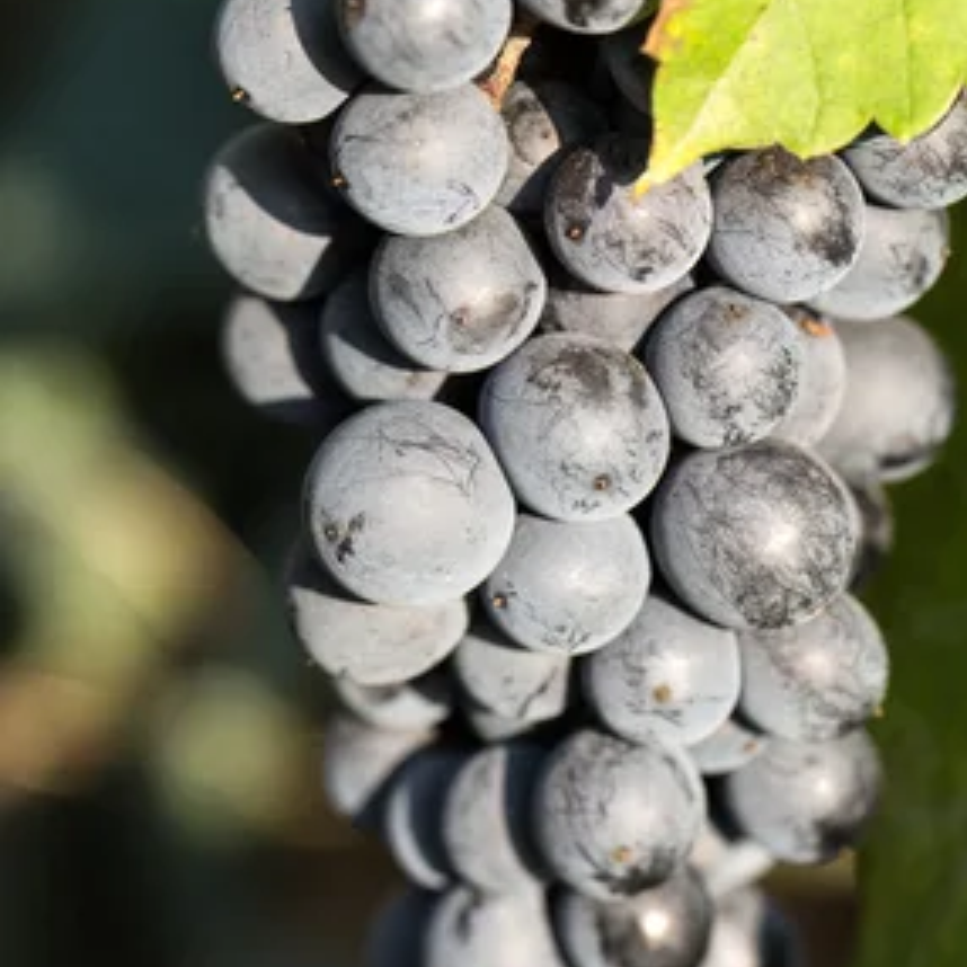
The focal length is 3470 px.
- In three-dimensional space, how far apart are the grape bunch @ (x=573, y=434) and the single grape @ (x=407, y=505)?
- About 1.4 cm, straight-line.
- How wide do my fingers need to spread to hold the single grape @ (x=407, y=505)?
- Probably around 1.6 cm.
